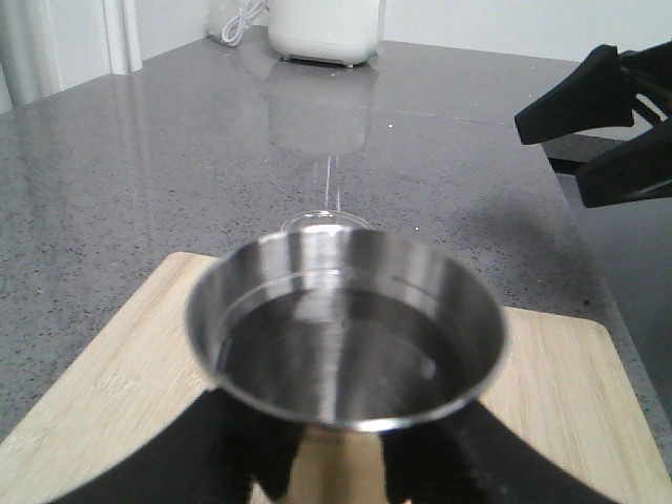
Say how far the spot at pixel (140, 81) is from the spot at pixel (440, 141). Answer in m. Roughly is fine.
Just about 0.44 m.
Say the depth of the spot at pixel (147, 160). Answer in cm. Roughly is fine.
Maybe 52 cm.
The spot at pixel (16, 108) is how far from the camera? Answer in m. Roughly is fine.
Approximately 0.61 m.
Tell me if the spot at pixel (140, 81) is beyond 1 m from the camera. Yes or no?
No.
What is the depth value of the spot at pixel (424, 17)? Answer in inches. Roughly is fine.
Somewhere near 47 in.
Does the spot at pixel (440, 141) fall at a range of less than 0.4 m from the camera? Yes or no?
No.
